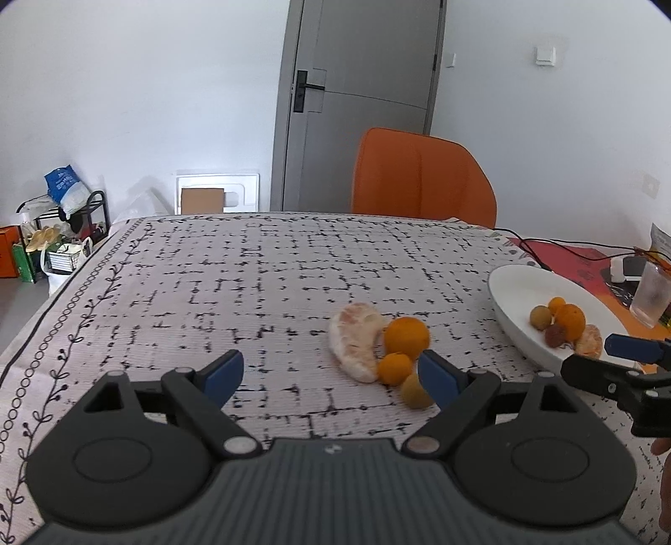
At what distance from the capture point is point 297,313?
280mm

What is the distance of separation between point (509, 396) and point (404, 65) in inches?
73.22

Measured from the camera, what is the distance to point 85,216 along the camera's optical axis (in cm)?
133.0

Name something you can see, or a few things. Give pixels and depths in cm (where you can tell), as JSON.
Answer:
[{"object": "peeled pomelo segment", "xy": [356, 342], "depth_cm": 24.1}, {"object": "brownish round fruit", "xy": [413, 390]}, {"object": "patterned tabletop", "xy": [209, 285], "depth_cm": 30.1}]

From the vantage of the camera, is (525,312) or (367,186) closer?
(525,312)

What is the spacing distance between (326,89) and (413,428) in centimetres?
166.0

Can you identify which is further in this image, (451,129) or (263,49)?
(451,129)

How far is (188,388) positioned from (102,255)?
1.193ft

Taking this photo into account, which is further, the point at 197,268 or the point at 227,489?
the point at 197,268

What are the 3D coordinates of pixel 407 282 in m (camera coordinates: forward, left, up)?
(0.353, -0.085, -0.003)

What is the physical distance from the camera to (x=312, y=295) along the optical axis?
1.004 feet

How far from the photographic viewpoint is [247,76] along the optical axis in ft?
4.308

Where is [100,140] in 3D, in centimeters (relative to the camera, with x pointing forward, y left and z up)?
(126.0, 130.3, 78.2)

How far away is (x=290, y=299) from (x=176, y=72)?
5.317 ft

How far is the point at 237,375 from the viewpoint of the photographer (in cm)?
12.6

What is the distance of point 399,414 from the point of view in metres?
0.199

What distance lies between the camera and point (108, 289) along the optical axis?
0.893 ft

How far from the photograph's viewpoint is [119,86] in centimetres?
113.9
